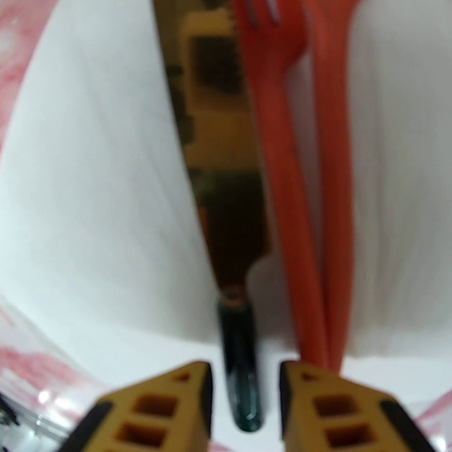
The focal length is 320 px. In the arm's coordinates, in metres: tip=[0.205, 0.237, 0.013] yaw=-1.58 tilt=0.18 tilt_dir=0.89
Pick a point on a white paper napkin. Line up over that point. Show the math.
White paper napkin: at (103, 190)
Spot straight below the gripper: (255, 369)
Offset right in the picture ≈ -0.046 m
Offset up in the picture ≈ 0.056 m
Picture right, in the arm's axes = (cos(yaw), sin(yaw)) = (cos(-1.58), sin(-1.58)) = (-0.009, -1.000)
Picture up, in the arm's axes = (-sin(yaw), cos(yaw)) = (1.000, -0.009)
Move = offset right × picture right + offset up × picture up = -0.046 × (-0.009, -1.000) + 0.056 × (1.000, -0.009) = (0.056, 0.045) m
New position = tip + move = (0.205, 0.237) + (0.056, 0.045) = (0.261, 0.282) m
Length of the move = √(0.056² + 0.045²) = 0.072 m
Lined up already (within 0.02 m)? 0.072 ≥ 0.02, so no
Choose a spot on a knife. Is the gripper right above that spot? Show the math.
Knife: at (227, 219)
Spot straight below the gripper: (255, 369)
Offset right in the picture ≈ -0.007 m
Offset up in the picture ≈ 0.050 m
Picture right, in the arm's axes = (cos(yaw), sin(yaw)) = (cos(-1.58), sin(-1.58)) = (-0.009, -1.000)
Picture up, in the arm's axes = (-sin(yaw), cos(yaw)) = (1.000, -0.009)
Move = offset right × picture right + offset up × picture up = -0.007 × (-0.009, -1.000) + 0.050 × (1.000, -0.009) = (0.050, 0.007) m
New position = tip + move = (0.205, 0.237) + (0.050, 0.007) = (0.255, 0.244) m
Length of the move = √(0.050² + 0.007²) = 0.050 m
Lined up (within 0.02 m)? 0.050 ≥ 0.02, so no
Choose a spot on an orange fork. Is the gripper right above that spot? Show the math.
Orange fork: at (279, 147)
Spot straight below the gripper: (255, 369)
Offset right in the picture ≈ 0.004 m
Offset up in the picture ≈ 0.067 m
Picture right, in the arm's axes = (cos(yaw), sin(yaw)) = (cos(-1.58), sin(-1.58)) = (-0.009, -1.000)
Picture up, in the arm's axes = (-sin(yaw), cos(yaw)) = (1.000, -0.009)
Move = offset right × picture right + offset up × picture up = 0.004 × (-0.009, -1.000) + 0.067 × (1.000, -0.009) = (0.067, -0.005) m
New position = tip + move = (0.205, 0.237) + (0.067, -0.005) = (0.272, 0.232) m
Length of the move = √(0.067² + (-0.005)²) = 0.067 m
Lined up (within 0.02 m)? 0.067 ≥ 0.02, so no
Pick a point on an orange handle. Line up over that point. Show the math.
Orange handle: at (336, 180)
Spot straight below the gripper: (255, 369)
Offset right in the picture ≈ 0.018 m
Offset up in the picture ≈ 0.060 m
Picture right, in the arm's axes = (cos(yaw), sin(yaw)) = (cos(-1.58), sin(-1.58)) = (-0.009, -1.000)
Picture up, in the arm's axes = (-sin(yaw), cos(yaw)) = (1.000, -0.009)
Move = offset right × picture right + offset up × picture up = 0.018 × (-0.009, -1.000) + 0.060 × (1.000, -0.009) = (0.060, -0.019) m
New position = tip + move = (0.205, 0.237) + (0.060, -0.019) = (0.265, 0.218) m
Length of the move = √(0.060² + (-0.019)²) = 0.063 m
Lined up already (within 0.02 m)? 0.063 ≥ 0.02, so no
